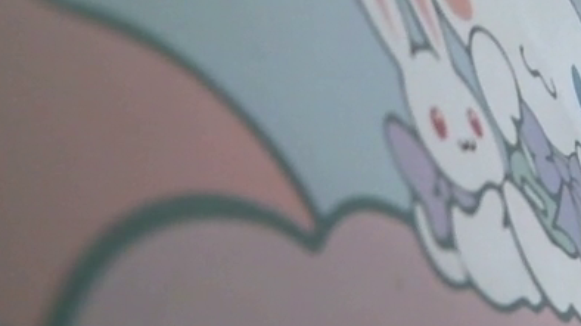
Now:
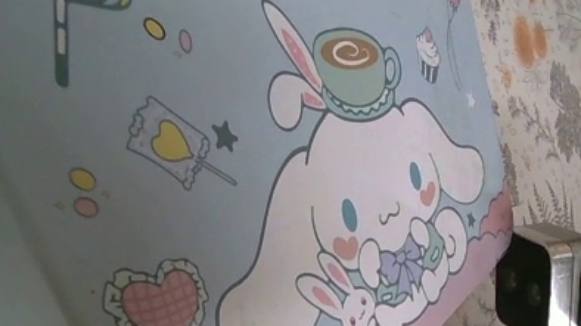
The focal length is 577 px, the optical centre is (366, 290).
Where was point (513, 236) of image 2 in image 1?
moved
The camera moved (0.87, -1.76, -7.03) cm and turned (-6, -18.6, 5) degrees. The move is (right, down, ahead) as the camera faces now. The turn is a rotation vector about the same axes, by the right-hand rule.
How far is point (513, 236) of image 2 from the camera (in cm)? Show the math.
Same point in image 1: it moved, so can't triangulate
Estimated depth ≈ 22.5 cm
